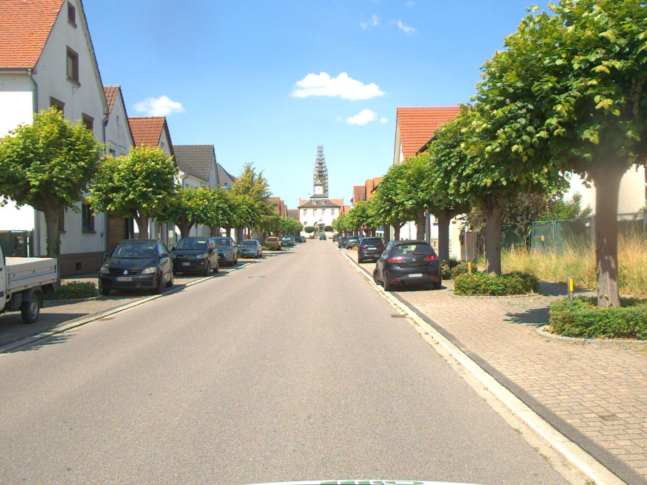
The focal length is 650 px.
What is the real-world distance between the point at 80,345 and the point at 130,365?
90.7 inches

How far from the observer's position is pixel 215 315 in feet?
45.4

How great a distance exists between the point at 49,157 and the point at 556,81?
503 inches

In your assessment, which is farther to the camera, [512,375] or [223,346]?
[223,346]

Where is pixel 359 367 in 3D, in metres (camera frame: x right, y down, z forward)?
(0.43, 1.45, 7.92)

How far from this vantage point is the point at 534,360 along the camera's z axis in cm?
808

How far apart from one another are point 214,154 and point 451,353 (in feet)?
178

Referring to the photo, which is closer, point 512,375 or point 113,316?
point 512,375

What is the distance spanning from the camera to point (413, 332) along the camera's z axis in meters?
11.0

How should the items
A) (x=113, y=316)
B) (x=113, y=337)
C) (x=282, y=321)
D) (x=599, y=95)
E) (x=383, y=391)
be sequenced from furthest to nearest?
(x=113, y=316)
(x=282, y=321)
(x=113, y=337)
(x=599, y=95)
(x=383, y=391)

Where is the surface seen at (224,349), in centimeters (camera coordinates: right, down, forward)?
(-137, 142, 909)

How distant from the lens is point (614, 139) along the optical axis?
29.8ft

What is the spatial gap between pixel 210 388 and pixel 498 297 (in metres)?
10.4

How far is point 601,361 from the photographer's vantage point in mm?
7858

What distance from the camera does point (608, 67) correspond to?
8.67m

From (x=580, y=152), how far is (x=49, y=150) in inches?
517

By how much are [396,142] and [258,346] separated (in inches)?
2153

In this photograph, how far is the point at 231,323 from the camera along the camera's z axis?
12.0 m

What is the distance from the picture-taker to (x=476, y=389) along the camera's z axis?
686 centimetres

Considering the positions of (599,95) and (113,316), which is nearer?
(599,95)

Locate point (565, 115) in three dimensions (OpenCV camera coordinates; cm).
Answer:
(337, -168, 900)

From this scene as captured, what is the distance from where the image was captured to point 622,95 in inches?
344

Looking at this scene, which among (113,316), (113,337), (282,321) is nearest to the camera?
(113,337)
